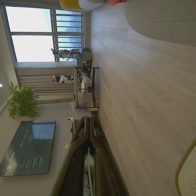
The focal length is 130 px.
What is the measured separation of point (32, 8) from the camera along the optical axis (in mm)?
3105

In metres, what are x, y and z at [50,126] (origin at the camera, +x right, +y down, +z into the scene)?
(-1.021, 0.605, 2.817)

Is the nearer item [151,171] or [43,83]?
[151,171]

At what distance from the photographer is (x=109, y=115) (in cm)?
195.2

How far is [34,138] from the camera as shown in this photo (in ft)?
8.439

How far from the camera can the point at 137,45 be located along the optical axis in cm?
102.1

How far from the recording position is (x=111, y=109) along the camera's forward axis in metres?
1.819

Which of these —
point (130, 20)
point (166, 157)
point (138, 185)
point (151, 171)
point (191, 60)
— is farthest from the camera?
point (138, 185)

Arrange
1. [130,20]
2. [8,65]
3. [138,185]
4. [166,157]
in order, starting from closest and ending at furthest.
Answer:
[130,20] → [166,157] → [138,185] → [8,65]

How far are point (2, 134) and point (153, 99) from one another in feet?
10.357

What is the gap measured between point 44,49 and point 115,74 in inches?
113.43

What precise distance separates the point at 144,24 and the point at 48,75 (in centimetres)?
368.2

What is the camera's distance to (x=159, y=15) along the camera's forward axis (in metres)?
0.290

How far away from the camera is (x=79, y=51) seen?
3362 mm

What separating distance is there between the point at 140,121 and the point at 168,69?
0.460 meters

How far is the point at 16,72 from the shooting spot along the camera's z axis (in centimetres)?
355.8

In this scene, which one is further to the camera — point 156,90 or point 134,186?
point 134,186

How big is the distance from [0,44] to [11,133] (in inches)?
85.79

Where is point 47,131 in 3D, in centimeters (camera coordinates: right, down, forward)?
(-103.8, 69.4, 270.8)

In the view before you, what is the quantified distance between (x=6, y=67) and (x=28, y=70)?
0.557 m

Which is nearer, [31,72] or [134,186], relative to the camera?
[134,186]

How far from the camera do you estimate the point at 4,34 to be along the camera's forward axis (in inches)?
119.54

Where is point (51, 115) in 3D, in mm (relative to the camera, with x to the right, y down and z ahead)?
(-1127, 434, 3185)
